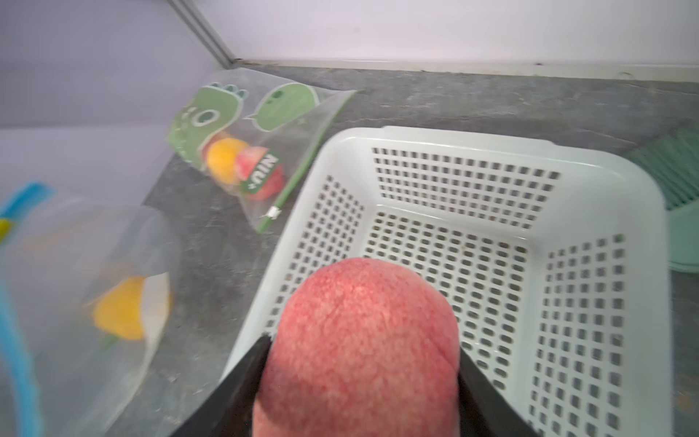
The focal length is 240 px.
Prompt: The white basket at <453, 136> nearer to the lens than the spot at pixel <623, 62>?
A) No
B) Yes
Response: B

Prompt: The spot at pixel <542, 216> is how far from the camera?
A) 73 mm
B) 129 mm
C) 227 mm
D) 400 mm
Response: C

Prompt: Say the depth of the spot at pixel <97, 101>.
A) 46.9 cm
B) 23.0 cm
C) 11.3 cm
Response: A

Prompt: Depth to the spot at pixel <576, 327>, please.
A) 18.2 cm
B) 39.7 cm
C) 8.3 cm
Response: A

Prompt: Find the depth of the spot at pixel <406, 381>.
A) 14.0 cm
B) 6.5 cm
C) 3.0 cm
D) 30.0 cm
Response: B

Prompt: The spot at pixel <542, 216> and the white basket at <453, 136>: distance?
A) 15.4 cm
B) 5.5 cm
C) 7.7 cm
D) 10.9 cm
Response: D

